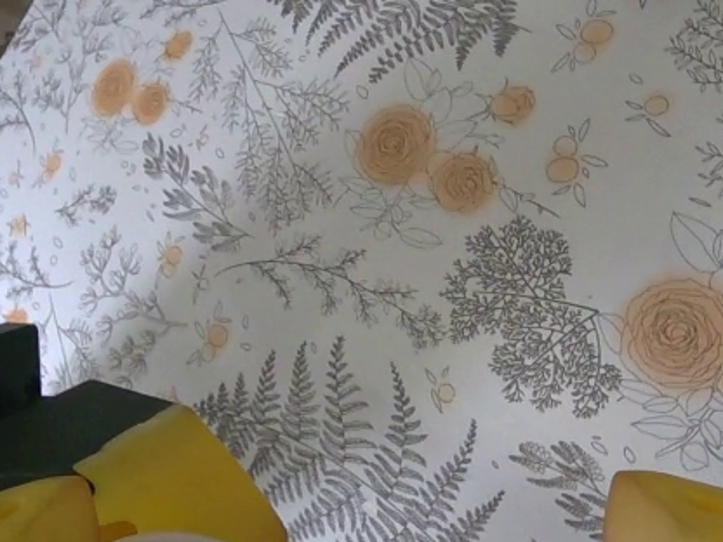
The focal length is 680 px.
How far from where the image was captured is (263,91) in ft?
1.20

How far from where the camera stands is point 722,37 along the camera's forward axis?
0.26 metres

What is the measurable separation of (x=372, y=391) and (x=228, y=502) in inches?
6.86

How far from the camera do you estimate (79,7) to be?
47.1 cm

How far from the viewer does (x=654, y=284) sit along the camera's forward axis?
9.90 inches

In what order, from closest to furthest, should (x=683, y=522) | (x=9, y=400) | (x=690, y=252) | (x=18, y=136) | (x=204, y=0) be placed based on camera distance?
(x=683, y=522) < (x=9, y=400) < (x=690, y=252) < (x=204, y=0) < (x=18, y=136)

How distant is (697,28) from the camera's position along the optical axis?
263 mm

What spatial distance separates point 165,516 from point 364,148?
9.30 inches

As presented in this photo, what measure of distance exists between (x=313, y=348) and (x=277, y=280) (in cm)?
4.1

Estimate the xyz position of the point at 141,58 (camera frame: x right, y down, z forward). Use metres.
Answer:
(-0.140, -0.136, 0.424)

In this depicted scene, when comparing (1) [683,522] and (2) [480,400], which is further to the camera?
(2) [480,400]

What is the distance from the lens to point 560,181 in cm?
27.7

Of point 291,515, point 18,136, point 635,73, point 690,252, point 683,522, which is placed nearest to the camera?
point 683,522

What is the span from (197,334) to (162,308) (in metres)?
0.03

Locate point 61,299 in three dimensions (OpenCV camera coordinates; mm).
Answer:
(-183, 17, 409)

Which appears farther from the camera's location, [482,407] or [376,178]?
[376,178]

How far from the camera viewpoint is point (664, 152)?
25.9 cm

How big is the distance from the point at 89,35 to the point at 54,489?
1.458 ft

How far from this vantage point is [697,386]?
0.780 feet

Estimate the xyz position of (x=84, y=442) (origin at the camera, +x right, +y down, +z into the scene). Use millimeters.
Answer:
(-51, 32, 125)

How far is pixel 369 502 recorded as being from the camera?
28.6cm

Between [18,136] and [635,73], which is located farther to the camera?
[18,136]

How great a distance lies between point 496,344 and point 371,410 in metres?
0.06
